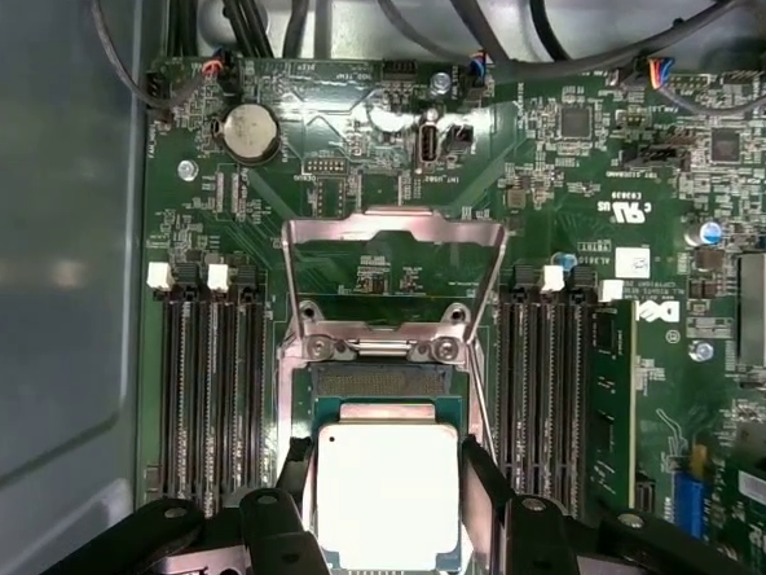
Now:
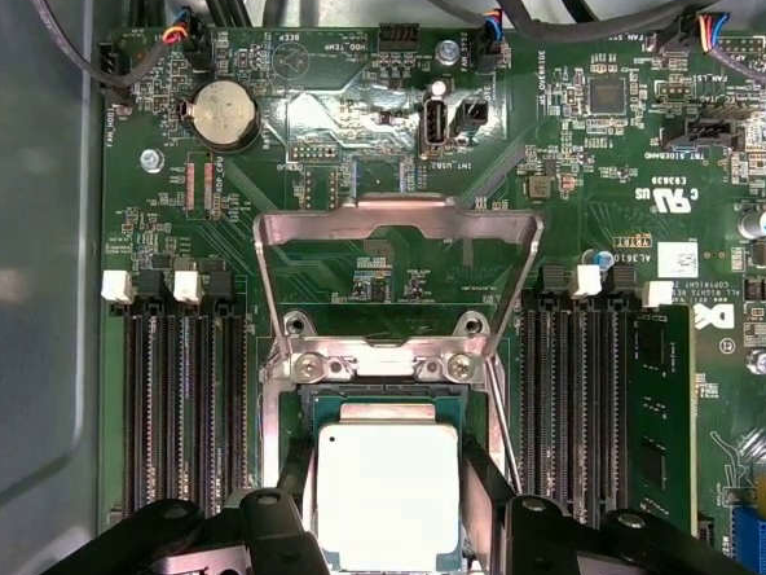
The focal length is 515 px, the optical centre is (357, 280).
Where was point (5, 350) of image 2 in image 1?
[75, 325]
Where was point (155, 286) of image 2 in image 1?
[193, 277]
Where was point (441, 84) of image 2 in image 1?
[434, 111]
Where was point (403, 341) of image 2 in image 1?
[398, 327]
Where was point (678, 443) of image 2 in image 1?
[623, 414]
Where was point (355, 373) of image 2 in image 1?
[357, 353]
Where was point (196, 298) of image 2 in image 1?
[225, 287]
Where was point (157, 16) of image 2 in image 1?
[191, 44]
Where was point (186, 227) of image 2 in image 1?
[216, 227]
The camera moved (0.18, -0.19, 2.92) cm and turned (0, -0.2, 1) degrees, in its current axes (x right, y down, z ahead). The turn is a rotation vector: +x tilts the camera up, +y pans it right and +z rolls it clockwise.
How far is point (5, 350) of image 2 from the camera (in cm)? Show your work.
Same point in image 1: (75, 325)
Lens distortion: small
Without the rotation = (75, 325) rotated by (0, 0.2, -1) degrees = (78, 330)
Shift in x = 78 - 5 = 73 px
Pixels from centre = 78 - 357 = -279 px
Depth = (focal length * move right - pixels from centre * move ahead) / shift = (515 * 0.18 - (-279) * 2.92) / 73 = (92.7 - (-814.68)) / 73 = 907.38 / 73 = 12.4 cm
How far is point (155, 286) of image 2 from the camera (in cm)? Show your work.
Same point in image 1: (193, 277)
Lens distortion: small
Without the rotation = (193, 277) rotated by (0, 0.2, -1) degrees = (195, 280)
Shift in x = 195 - 155 = 40 px
Pixels from centre = 195 - 357 = -162 px
Depth = (focal length * move right - pixels from centre * move ahead) / shift = (515 * 0.18 - (-162) * 2.92) / 40 = (92.7 - (-473.04)) / 40 = 565.74 / 40 = 14.1 cm
